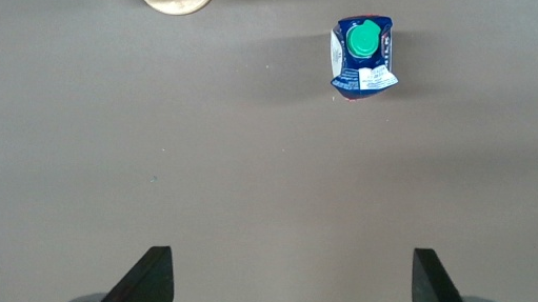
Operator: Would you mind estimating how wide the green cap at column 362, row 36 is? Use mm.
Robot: Something like 31 millimeters.
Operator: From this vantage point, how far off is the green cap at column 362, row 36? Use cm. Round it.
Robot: Looks like 40 centimeters.
